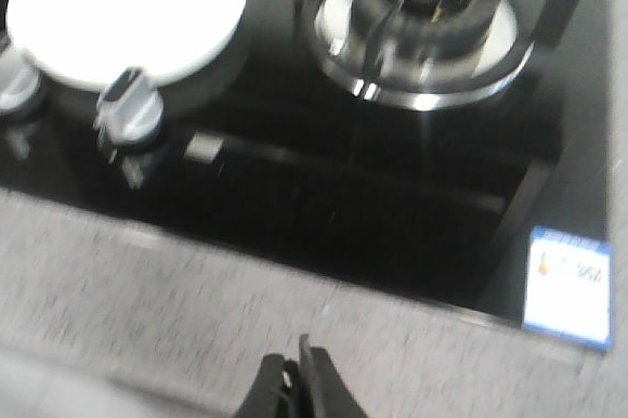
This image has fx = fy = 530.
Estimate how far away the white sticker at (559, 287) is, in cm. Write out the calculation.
True span ≈ 4.6 cm
Edges: (525, 283), (610, 293)
Span in the image = √((610 - 525)² + (293 - 283)²) = 86 px
Depth = focal length · true span / span in the image = 530 · 4.6 / 86 = 28.3 cm
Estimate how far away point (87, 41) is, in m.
0.41
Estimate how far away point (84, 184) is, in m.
0.35
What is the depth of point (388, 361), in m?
0.29
